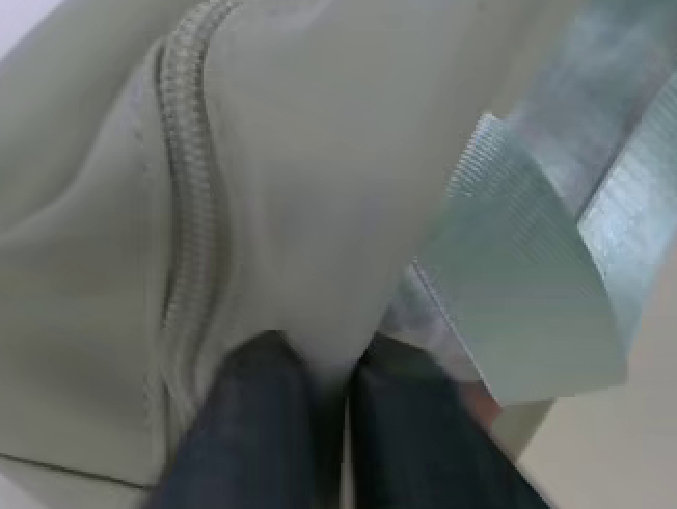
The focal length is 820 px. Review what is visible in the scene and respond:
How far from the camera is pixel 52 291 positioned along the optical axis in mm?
111

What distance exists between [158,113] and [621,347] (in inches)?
3.32

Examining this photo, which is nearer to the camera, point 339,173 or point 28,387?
point 339,173

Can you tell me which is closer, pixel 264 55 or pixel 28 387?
pixel 264 55

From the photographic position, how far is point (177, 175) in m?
0.10

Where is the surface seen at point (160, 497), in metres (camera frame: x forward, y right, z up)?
(0.066, -0.015, -0.020)

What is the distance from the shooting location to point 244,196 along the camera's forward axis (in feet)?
0.31

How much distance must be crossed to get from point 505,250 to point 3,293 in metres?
0.07

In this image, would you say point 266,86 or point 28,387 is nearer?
point 266,86

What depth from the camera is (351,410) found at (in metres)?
0.08

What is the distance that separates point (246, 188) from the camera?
9.5 cm

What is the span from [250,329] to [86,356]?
36 millimetres

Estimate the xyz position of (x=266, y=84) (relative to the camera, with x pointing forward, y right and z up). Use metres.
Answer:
(0.095, -0.008, 0.019)

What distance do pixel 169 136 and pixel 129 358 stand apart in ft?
0.12

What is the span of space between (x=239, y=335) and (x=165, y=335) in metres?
0.01

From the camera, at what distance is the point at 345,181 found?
89 mm

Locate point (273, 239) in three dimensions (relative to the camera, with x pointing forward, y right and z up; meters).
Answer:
(0.094, -0.008, 0.002)

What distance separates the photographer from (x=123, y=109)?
0.338ft

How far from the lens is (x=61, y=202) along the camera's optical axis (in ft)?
0.35

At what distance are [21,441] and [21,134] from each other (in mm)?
58

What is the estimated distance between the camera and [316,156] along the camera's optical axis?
0.09 m
